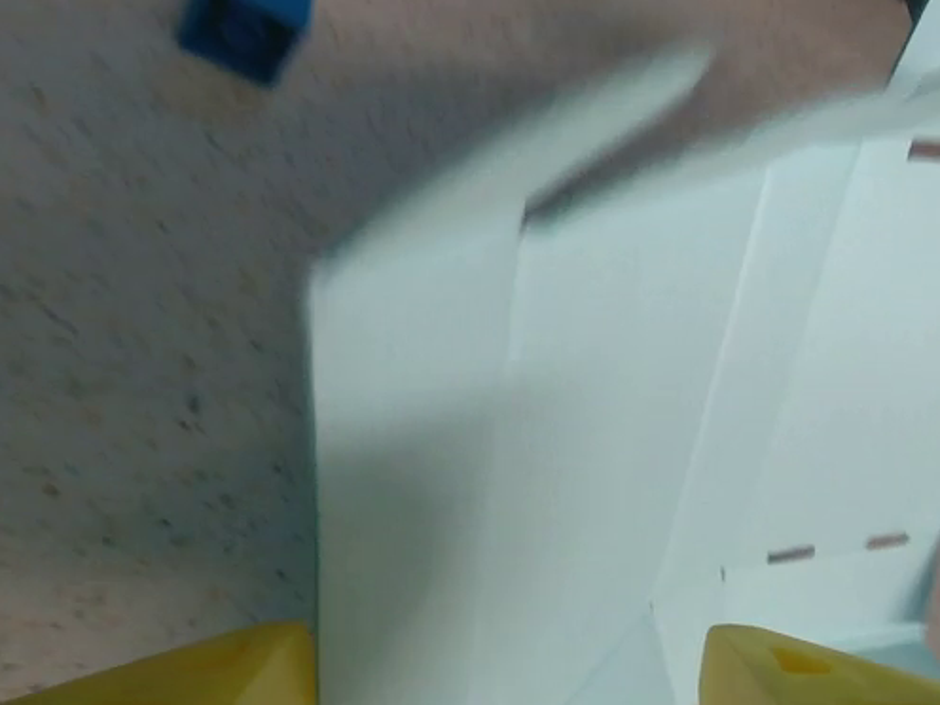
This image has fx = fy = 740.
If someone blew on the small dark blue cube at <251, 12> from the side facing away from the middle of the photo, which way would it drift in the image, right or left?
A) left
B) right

B) right

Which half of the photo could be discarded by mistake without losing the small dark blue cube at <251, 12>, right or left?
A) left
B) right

B) right

